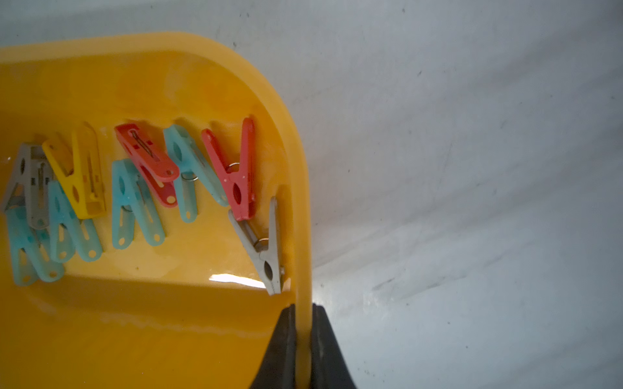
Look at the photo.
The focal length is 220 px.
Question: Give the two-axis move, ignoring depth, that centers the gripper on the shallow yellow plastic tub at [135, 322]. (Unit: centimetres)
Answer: 11.3 cm left, then 4.6 cm down

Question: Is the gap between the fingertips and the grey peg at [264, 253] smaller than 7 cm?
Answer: Yes

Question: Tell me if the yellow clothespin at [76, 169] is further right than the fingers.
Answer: No

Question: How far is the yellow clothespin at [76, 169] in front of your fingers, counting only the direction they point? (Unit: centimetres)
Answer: Roughly 6.0 cm

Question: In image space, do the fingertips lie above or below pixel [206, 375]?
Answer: Above

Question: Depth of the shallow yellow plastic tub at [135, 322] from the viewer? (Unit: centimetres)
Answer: Roughly 14.3 cm

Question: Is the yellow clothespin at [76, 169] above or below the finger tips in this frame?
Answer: Above

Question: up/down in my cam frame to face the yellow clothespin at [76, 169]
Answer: Up

